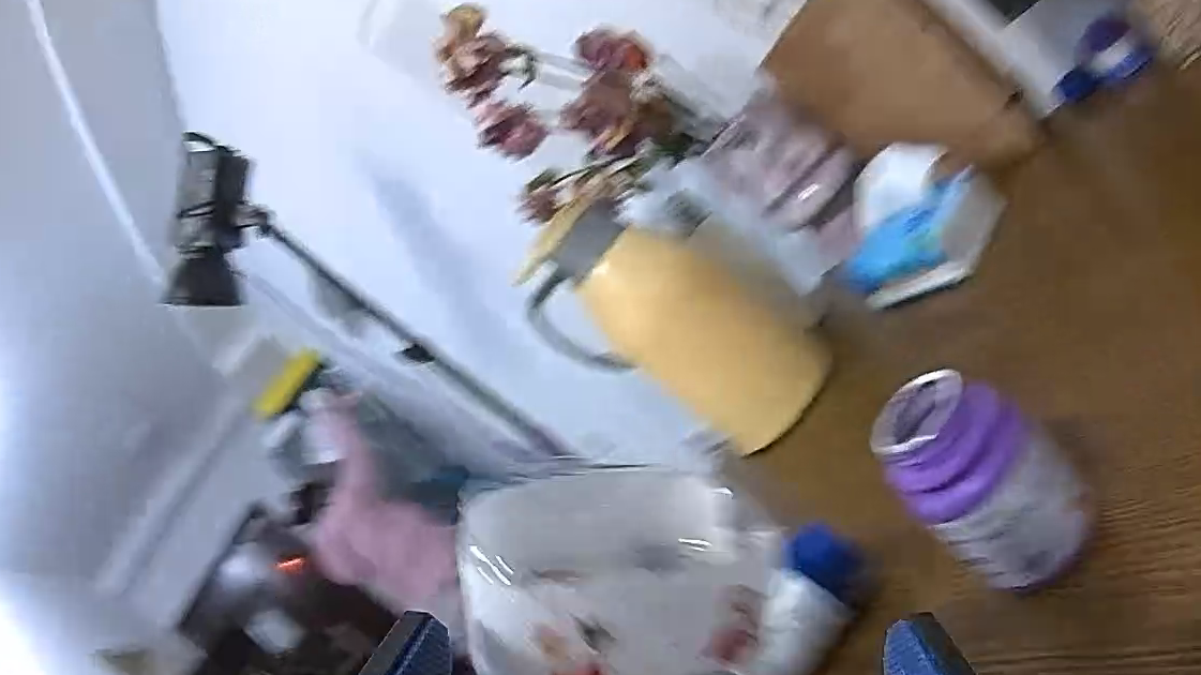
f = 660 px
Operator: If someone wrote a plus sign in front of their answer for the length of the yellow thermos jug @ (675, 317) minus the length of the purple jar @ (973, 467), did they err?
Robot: No.
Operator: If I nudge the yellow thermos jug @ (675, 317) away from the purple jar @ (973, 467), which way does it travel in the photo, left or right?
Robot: Left.
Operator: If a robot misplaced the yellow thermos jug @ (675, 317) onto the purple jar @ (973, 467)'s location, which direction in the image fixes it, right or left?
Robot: Left.
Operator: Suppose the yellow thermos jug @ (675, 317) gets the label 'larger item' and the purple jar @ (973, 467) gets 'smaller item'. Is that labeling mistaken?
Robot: No.
